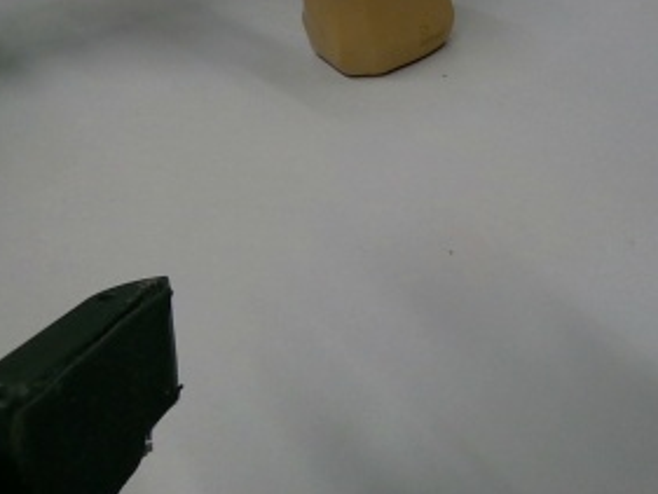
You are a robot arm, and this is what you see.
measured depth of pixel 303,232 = 21.0 cm
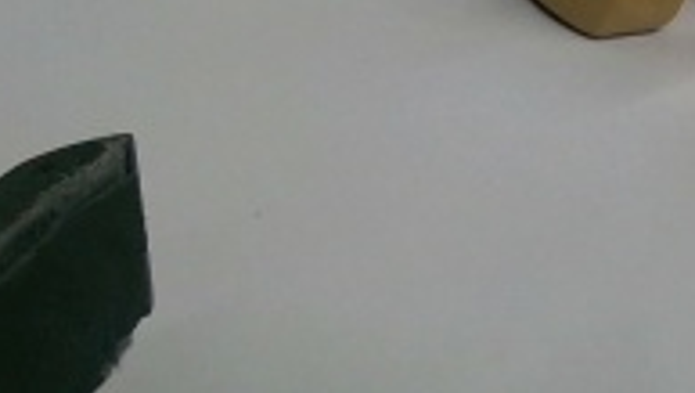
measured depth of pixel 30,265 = 7.1 cm
